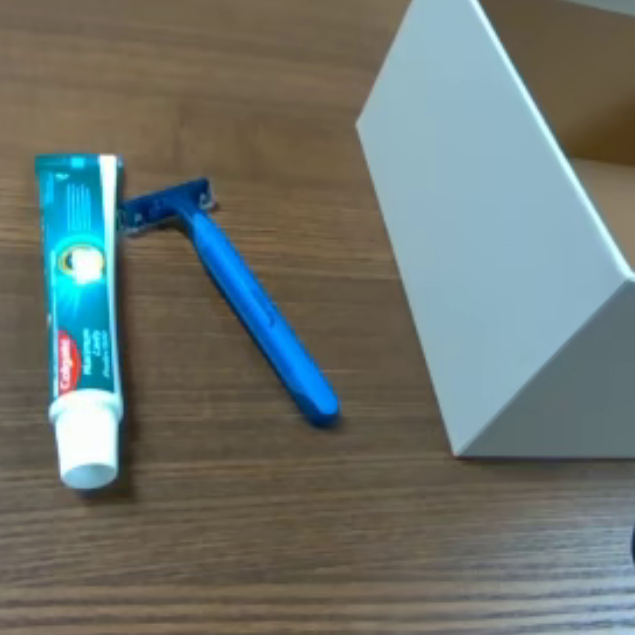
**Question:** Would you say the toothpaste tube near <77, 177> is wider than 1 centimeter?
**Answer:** Yes.

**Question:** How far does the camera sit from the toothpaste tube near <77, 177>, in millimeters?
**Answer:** Looks like 289 millimeters.

